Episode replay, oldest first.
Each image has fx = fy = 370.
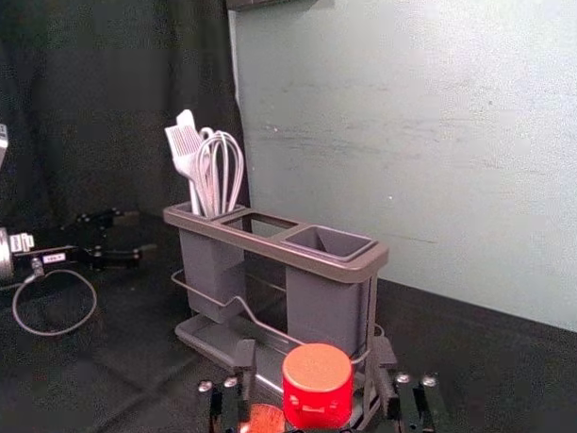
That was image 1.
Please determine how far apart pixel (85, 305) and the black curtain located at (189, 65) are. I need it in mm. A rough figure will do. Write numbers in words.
Six hundred thirty-nine millimetres.
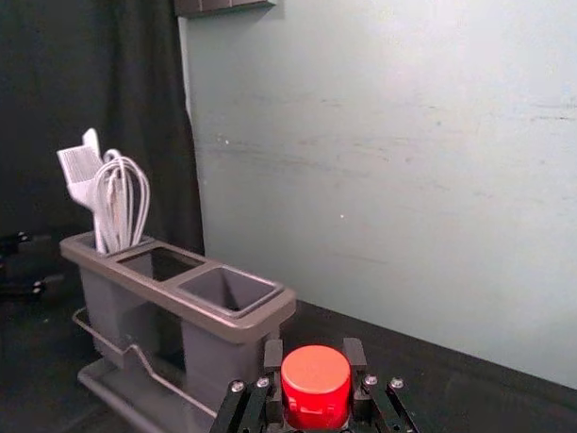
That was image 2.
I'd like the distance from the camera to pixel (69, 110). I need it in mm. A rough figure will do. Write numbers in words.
Seven hundred ninety-nine millimetres.
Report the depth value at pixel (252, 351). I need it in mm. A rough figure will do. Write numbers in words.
Two hundred forty-nine millimetres.
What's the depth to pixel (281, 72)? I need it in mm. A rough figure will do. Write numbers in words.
Seven hundred ninety-five millimetres.
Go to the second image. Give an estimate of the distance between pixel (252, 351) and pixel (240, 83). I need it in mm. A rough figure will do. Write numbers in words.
Seven hundred thirty-one millimetres.
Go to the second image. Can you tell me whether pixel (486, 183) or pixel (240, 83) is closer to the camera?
Pixel (486, 183).
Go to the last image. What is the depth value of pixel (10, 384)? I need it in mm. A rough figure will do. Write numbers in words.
Three hundred eighty-seven millimetres.
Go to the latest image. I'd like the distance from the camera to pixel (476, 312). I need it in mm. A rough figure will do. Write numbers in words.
Seven hundred twenty millimetres.
